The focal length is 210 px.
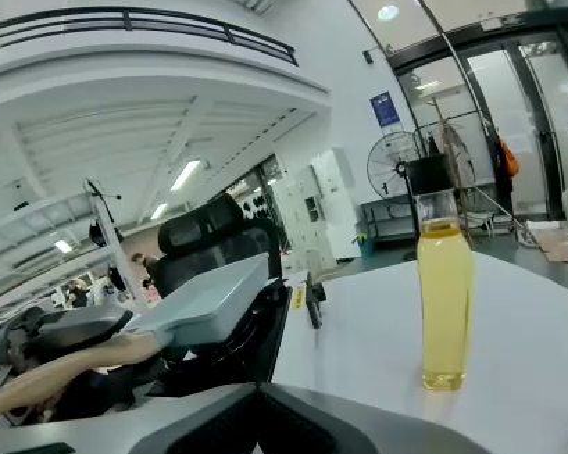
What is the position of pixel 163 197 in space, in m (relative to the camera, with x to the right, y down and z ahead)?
(-2.460, -0.699, 4.022)

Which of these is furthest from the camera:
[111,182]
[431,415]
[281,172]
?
[281,172]

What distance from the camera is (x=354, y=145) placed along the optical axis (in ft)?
10.670

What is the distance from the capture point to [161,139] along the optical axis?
276.1 centimetres

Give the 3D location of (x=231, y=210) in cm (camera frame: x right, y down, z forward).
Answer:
(-19.4, -6.6, 77.6)

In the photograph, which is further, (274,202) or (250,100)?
(274,202)

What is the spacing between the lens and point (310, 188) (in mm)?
3490

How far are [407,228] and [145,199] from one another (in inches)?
185.89

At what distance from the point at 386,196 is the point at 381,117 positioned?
1.136 metres

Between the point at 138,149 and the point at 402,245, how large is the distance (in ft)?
13.105

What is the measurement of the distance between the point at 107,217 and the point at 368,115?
11.121 ft

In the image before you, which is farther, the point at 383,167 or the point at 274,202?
the point at 274,202

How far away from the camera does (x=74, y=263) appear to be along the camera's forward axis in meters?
0.866

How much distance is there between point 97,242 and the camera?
138.0 centimetres

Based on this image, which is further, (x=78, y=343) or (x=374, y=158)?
(x=374, y=158)

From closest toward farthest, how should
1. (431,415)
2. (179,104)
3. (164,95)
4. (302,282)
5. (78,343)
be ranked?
(78,343), (431,415), (302,282), (164,95), (179,104)

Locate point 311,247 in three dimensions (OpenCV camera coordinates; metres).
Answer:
(0.498, 0.362, 3.757)

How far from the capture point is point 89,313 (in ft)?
0.336

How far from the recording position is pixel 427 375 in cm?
14.4

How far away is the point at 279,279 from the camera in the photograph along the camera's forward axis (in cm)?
31.2

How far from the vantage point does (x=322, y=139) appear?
3567mm

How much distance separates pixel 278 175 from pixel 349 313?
451.4 centimetres

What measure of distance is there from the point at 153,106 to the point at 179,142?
2.378ft
